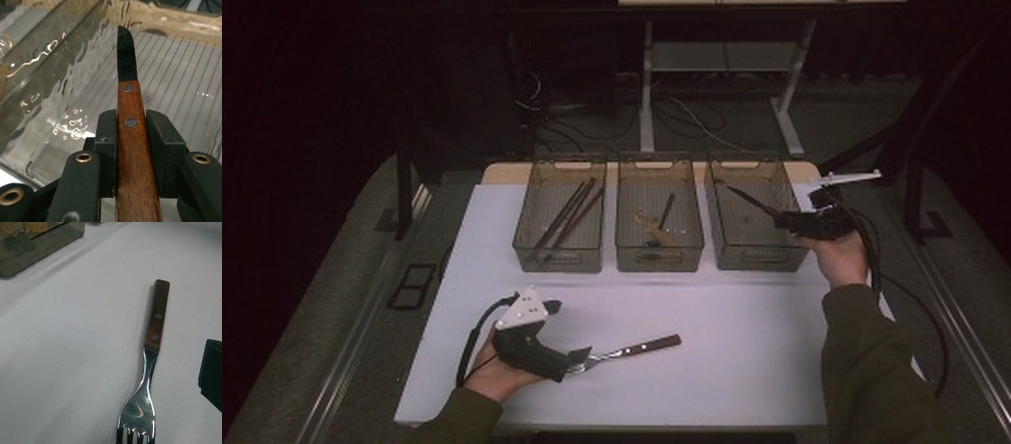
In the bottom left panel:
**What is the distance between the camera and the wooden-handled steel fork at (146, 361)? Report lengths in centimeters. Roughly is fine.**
The scene depth at the wooden-handled steel fork at (146, 361) is 17 cm.

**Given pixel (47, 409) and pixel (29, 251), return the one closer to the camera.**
Of pixel (47, 409) and pixel (29, 251), the shallower in depth is pixel (47, 409).

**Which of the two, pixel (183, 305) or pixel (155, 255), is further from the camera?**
Of pixel (183, 305) and pixel (155, 255), the camera is farther from pixel (155, 255).

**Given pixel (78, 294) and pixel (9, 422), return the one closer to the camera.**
Between pixel (78, 294) and pixel (9, 422), the one that comes first in depth is pixel (9, 422).

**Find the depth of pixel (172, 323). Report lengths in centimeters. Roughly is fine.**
Pixel (172, 323) appears at a camera distance of 21 cm.

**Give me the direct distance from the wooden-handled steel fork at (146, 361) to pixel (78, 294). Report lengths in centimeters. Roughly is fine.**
The 3D distance between the wooden-handled steel fork at (146, 361) and pixel (78, 294) comes to 10 cm.

